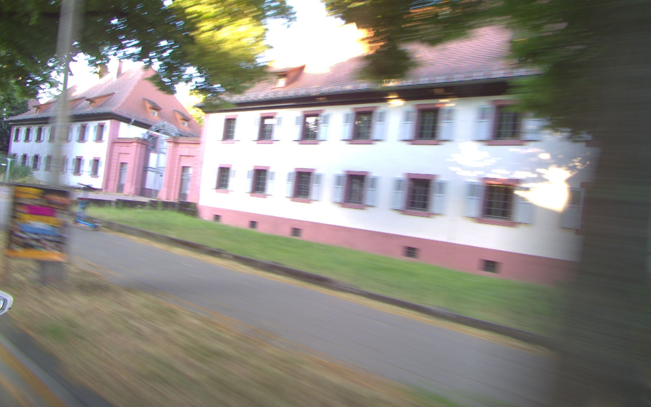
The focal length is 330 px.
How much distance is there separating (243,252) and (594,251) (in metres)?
8.06

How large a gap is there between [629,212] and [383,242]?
13.9 m

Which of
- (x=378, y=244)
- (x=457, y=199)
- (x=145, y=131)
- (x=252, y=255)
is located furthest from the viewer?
(x=145, y=131)

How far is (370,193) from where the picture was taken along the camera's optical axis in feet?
51.1

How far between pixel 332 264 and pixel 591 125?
7341mm

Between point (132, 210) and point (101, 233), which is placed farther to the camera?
point (132, 210)

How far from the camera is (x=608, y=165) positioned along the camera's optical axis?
1281 mm

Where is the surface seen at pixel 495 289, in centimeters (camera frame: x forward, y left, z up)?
(801, -403, -176)

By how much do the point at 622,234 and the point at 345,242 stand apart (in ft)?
48.6

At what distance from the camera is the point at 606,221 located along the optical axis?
1324mm

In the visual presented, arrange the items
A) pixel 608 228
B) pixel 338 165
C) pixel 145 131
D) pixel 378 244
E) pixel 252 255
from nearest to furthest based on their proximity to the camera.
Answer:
pixel 608 228 < pixel 252 255 < pixel 378 244 < pixel 338 165 < pixel 145 131

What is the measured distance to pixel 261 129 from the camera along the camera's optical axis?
1954cm

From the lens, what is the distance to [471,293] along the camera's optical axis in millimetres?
7251

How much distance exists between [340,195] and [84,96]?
35.1m

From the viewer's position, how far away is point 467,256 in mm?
13244

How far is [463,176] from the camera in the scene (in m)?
13.6

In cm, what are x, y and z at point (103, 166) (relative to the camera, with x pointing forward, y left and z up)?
(2832, 1887, 373)

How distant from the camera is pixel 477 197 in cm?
1319

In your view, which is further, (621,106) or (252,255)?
(252,255)

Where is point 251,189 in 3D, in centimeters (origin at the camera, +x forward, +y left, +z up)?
(1949, 441, 130)

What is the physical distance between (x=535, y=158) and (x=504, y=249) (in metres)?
3.43

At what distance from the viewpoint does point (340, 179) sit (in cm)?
1640

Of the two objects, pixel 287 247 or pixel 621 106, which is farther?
pixel 287 247
